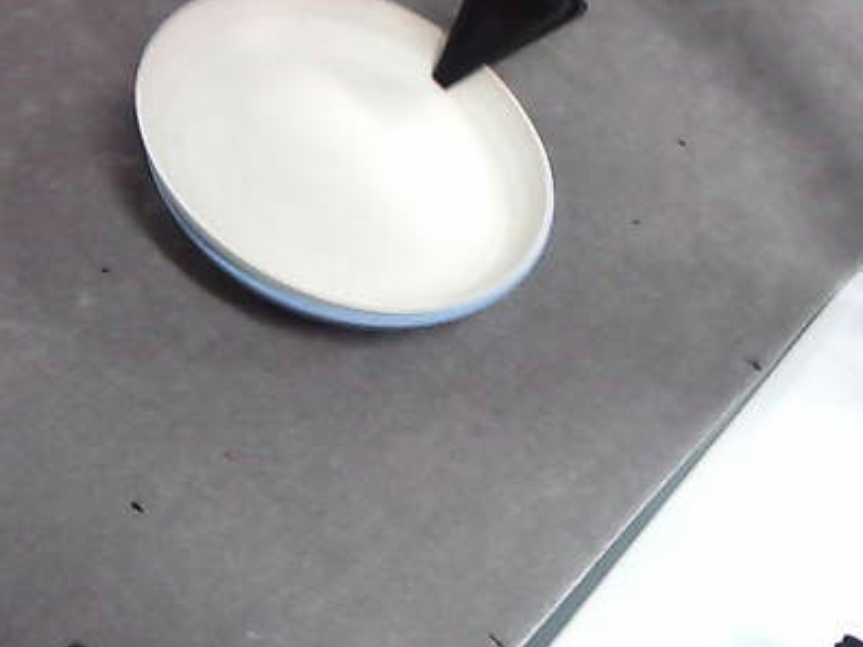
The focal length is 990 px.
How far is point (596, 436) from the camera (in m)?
0.477
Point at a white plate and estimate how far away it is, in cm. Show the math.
Location: (386, 199)
Edges: (171, 18), (507, 291)
Size in the image = sqrt((507 - 171)^2 + (291 - 18)^2) = 433 px
True size: about 21.1 cm
Depth = focal length * true size / size in the image = 990 * 21.1 / 433 = 48.2 cm
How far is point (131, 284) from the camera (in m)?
0.453
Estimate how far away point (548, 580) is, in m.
0.431
